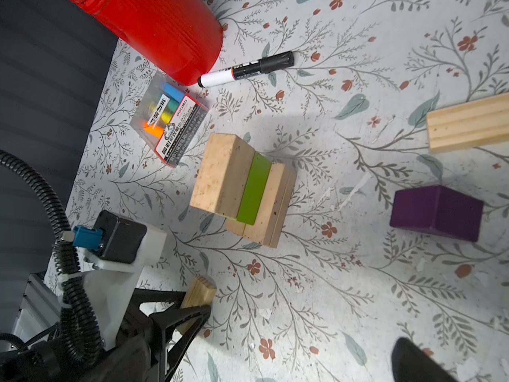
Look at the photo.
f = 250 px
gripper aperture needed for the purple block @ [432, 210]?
roughly 31 mm
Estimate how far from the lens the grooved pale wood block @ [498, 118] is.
roughly 171 mm
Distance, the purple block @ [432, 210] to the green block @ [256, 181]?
roughly 138 mm
